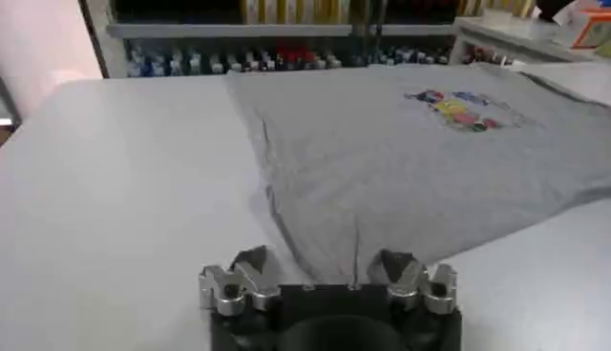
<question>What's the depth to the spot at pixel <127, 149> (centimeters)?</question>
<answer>~33.5 cm.</answer>
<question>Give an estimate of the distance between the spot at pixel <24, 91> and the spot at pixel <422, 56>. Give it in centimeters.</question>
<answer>~198.9 cm.</answer>
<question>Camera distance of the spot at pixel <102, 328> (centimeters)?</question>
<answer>~18.1 cm.</answer>
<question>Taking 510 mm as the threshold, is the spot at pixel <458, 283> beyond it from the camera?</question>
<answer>No.</answer>
